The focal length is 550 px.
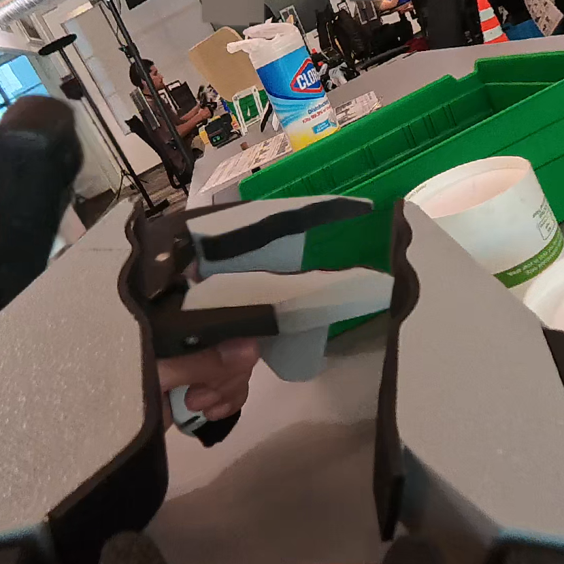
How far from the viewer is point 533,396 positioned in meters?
0.080

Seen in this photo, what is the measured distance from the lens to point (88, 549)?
0.224 ft

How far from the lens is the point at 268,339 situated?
9.95 inches

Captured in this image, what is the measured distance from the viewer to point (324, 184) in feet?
1.861

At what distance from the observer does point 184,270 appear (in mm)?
274

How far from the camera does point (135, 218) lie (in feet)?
0.400

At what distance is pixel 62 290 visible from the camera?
98 millimetres
